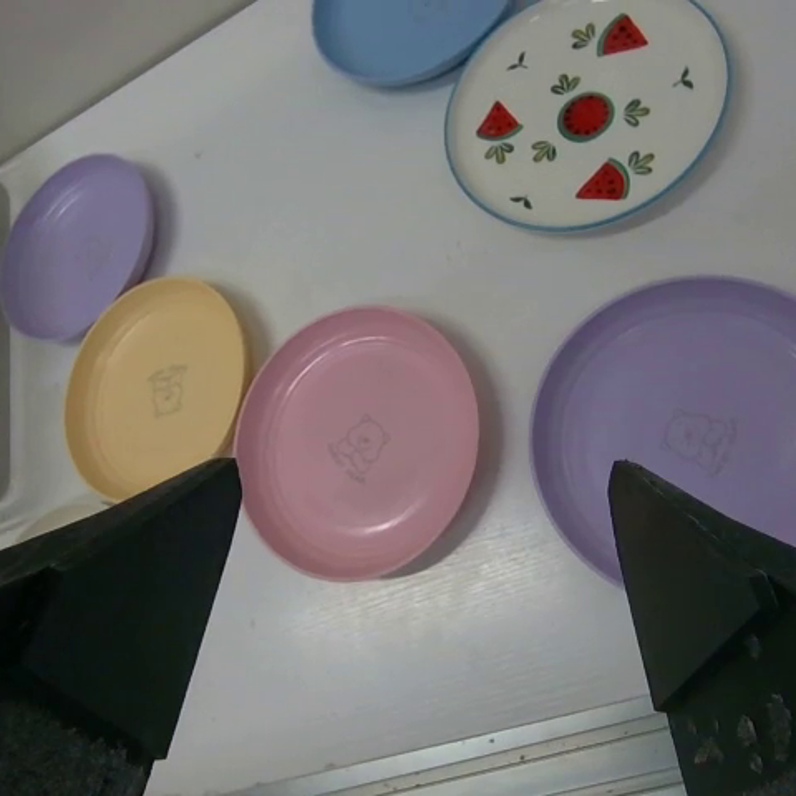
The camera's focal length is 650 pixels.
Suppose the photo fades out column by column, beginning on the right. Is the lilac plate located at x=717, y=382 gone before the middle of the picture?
Yes

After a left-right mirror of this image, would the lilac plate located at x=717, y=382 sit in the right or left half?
Left

